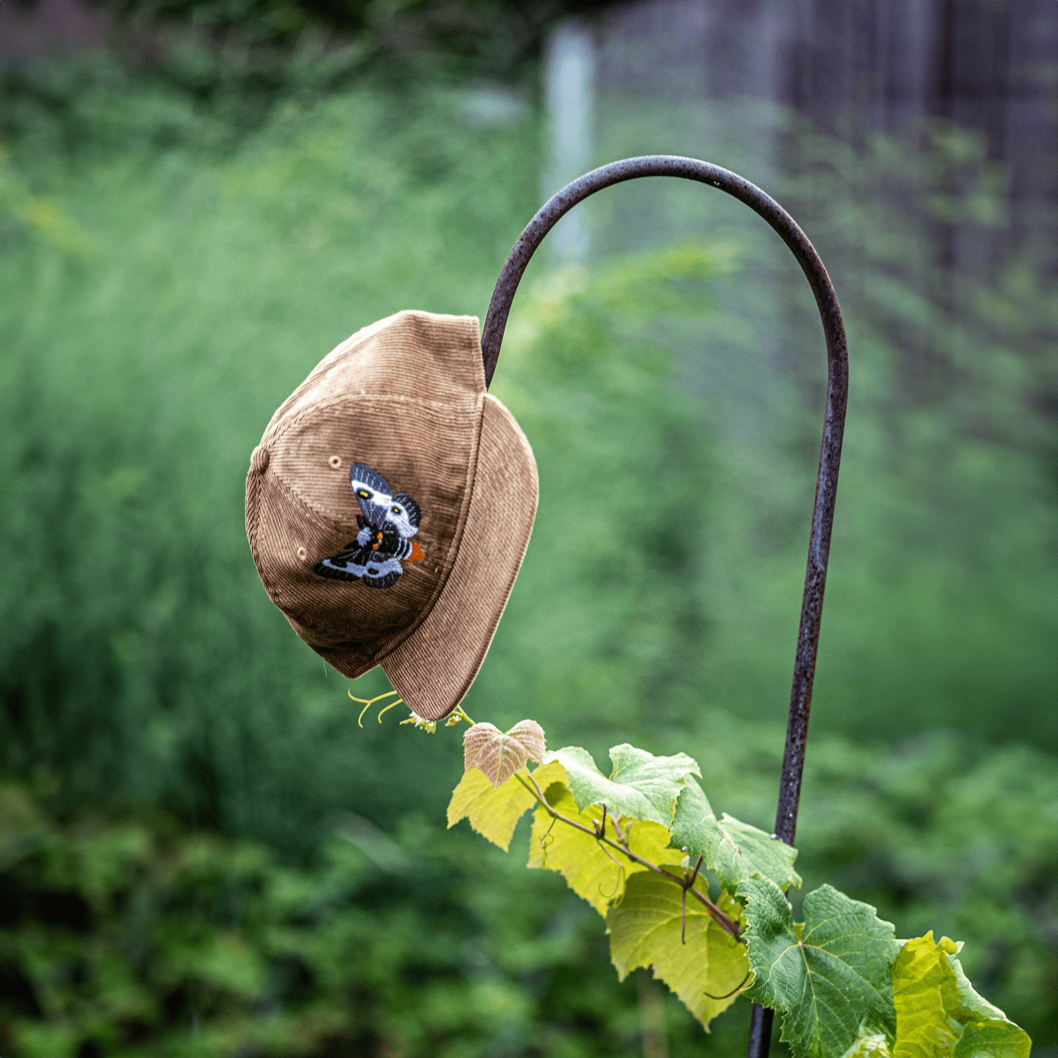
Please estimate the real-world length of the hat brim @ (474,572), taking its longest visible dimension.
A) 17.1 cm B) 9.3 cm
A
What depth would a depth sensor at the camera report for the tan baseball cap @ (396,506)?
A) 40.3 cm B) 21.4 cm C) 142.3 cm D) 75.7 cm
D
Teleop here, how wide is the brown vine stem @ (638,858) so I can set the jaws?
0.5 cm
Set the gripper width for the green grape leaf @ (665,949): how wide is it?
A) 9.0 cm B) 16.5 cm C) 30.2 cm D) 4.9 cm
A
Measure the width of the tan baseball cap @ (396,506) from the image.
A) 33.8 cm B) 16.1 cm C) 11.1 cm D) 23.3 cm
B
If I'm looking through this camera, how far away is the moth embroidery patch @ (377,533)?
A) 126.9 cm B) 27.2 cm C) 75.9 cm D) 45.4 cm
C
